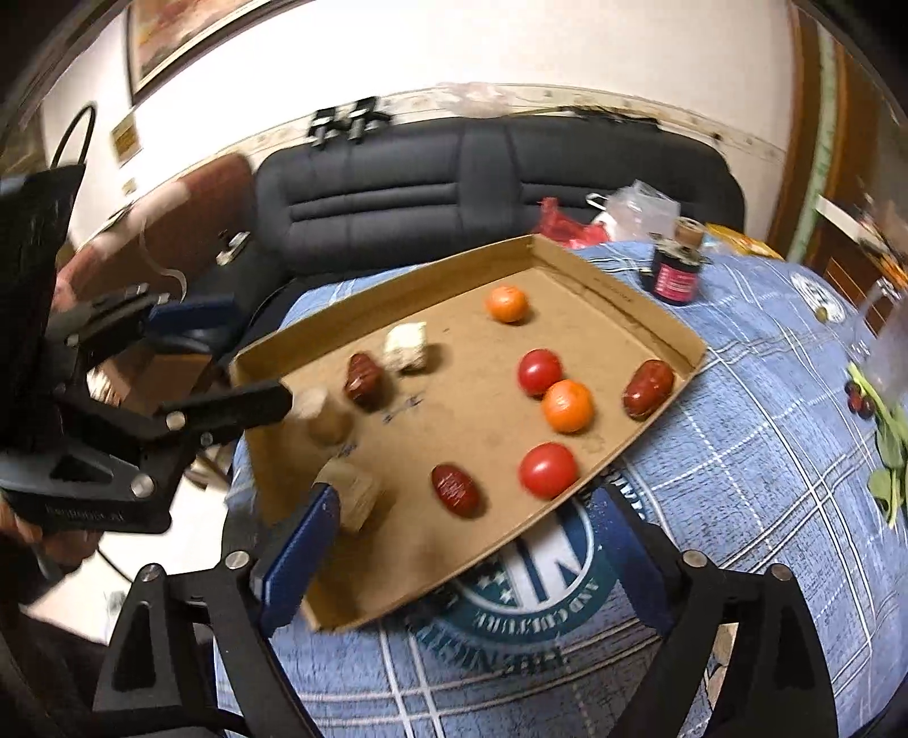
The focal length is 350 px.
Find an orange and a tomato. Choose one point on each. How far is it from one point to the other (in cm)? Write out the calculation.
Orange: at (568, 401), depth ≈ 20.1 cm
Tomato: at (546, 472), depth ≈ 17.4 cm
Difference across the image ≈ 4.1 cm
Depth difference = 20.1 − 17.4 = 2.7 cm
Straight-line distance = √(difference across the image² + depth difference²) = √(4.1² + 2.7²) = 4.9 cm
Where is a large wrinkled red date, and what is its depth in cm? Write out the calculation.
Position in the image: (452, 482)
Opposite edges: (436, 466), (475, 513)
Size in pixels = √((475 − 436)² + (513 − 466)²) = 61 px
Real size ≈ 3.2 cm
Depth = focal length × real size / size in pixels = 350 × 3.2 / 61 = 18.4 cm
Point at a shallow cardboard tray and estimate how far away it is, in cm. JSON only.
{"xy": [468, 413], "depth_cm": 22.5}
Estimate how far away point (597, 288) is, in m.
0.28
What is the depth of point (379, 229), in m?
1.02
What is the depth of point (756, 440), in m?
0.20
